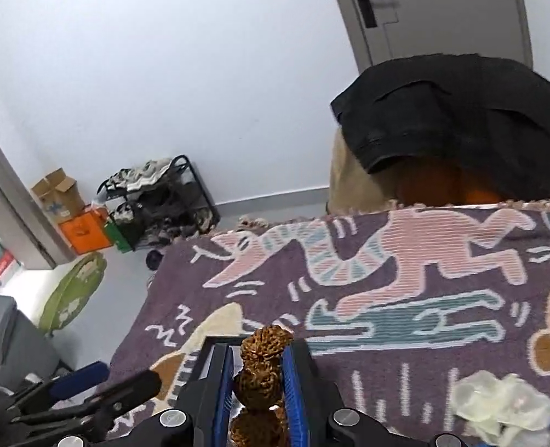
Relative to the camera, point (x=94, y=153) sits at a depth of 78 inches.
Point (x=418, y=345) and point (x=343, y=346) are 3 inches apart.
The distance between the lens and point (x=443, y=256) is 15 inches.
In camera coordinates, point (x=343, y=346) has a depth of 13 inches.
Looking through the camera, point (x=133, y=289) is about 72 inches away.
The camera's distance to point (x=90, y=182) comes out to 85 inches.
